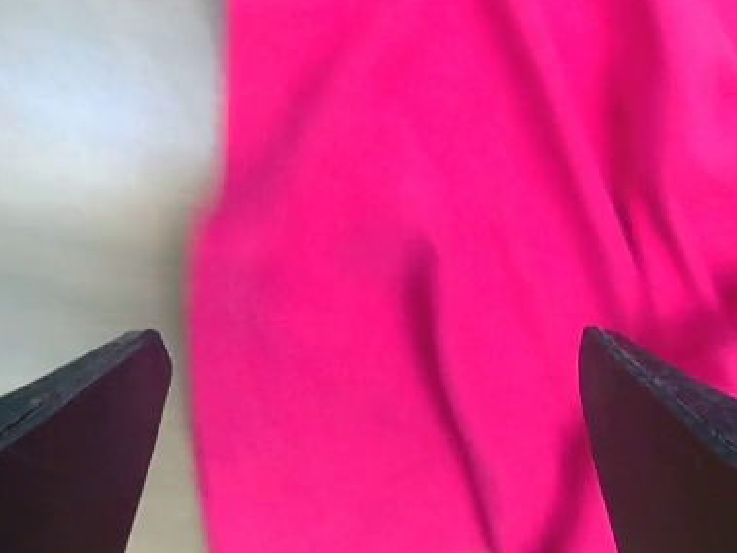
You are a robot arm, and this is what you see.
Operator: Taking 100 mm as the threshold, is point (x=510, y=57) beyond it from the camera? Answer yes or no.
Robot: yes
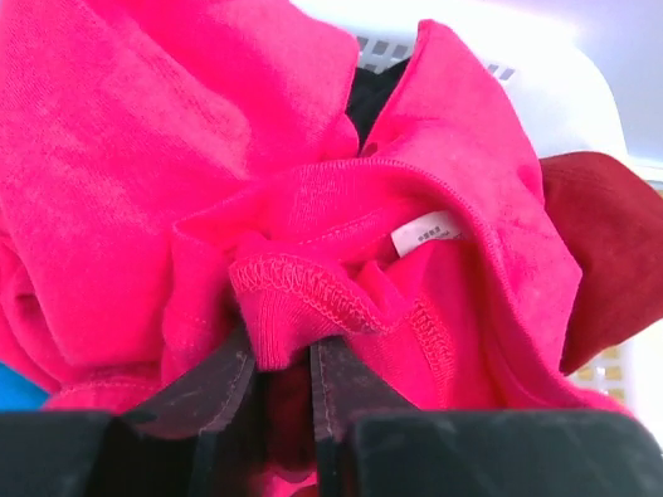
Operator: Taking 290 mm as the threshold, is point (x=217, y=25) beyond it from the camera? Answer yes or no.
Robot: no
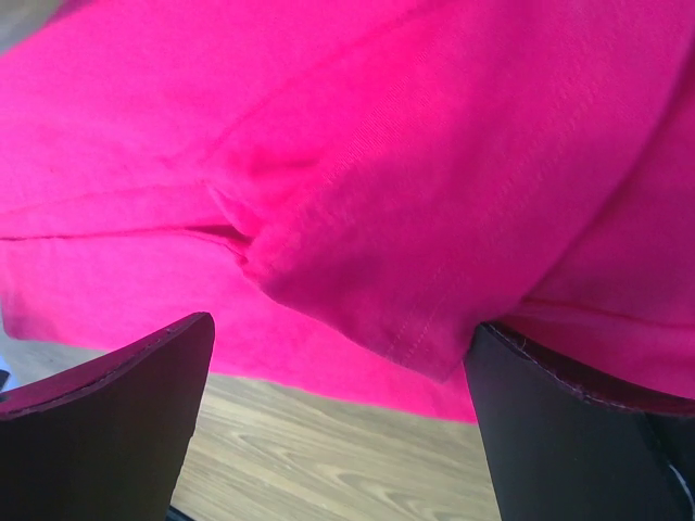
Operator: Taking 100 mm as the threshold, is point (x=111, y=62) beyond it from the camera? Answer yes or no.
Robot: yes
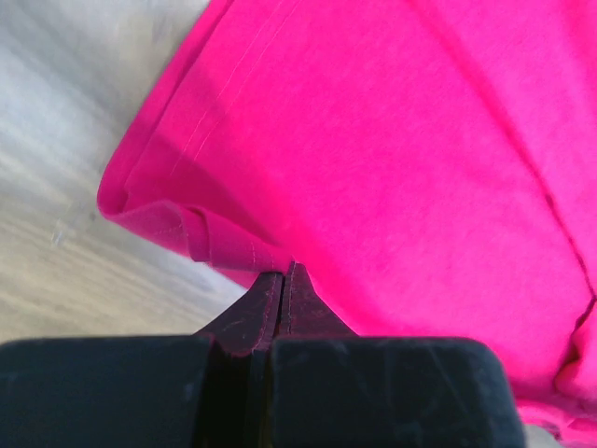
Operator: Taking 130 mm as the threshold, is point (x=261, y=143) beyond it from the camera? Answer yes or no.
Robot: yes
